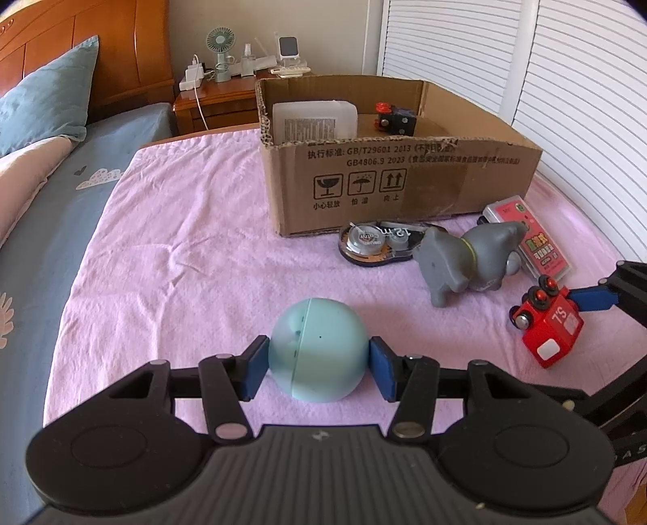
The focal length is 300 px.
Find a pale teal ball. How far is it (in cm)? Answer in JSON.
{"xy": [318, 349], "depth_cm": 12.7}
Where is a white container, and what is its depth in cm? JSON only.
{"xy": [316, 121], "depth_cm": 26.3}
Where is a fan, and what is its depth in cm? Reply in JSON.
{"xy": [220, 49], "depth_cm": 76.2}
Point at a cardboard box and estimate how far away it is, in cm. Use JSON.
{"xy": [388, 182], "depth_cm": 20.5}
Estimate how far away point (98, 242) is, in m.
0.219
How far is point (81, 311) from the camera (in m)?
0.170
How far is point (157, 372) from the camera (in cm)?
8.3
